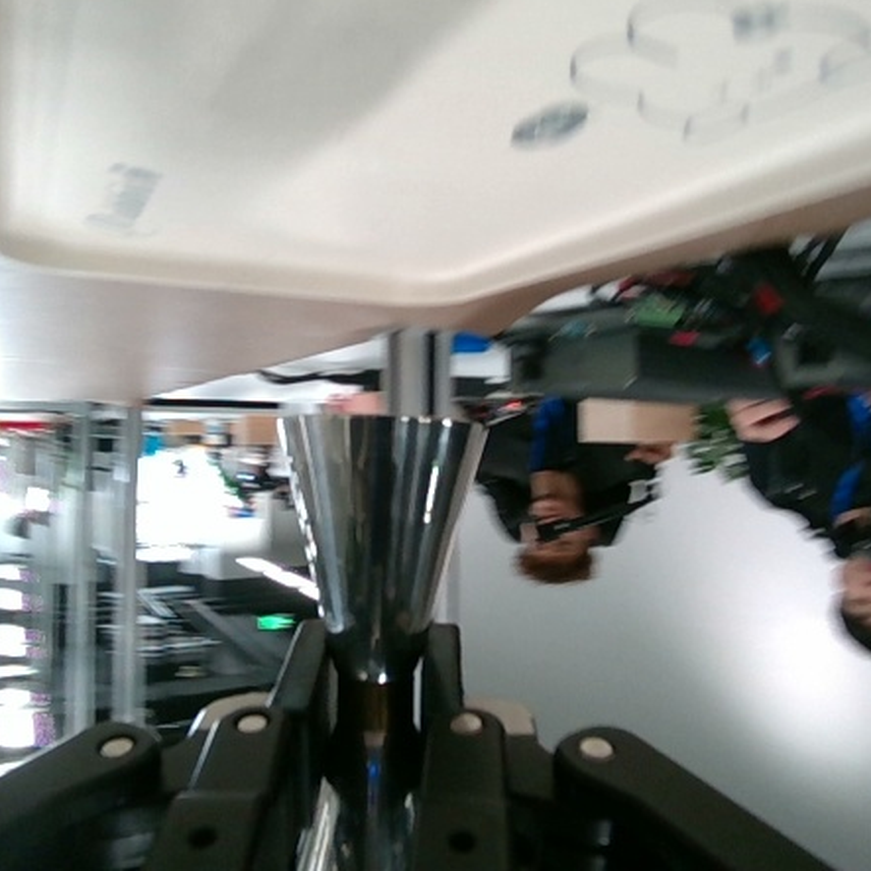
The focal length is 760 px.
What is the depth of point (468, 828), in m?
0.087
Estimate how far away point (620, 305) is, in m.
0.475
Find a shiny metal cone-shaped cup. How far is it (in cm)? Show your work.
Position in the image: (382, 482)
Endpoints: (382, 417), (382, 683)
Span in pixels = 683 - 417 = 266 px
True span ~ 4.9 cm
Depth = focal length * true span / span in pixels = 760 * 4.9 / 266 = 14.0 cm
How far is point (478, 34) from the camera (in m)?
0.160
